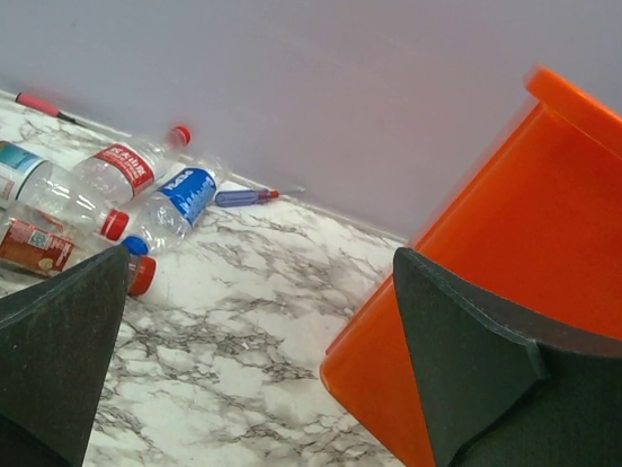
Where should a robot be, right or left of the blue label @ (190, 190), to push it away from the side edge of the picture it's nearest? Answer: Left.
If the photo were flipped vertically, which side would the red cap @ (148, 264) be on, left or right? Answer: Left.
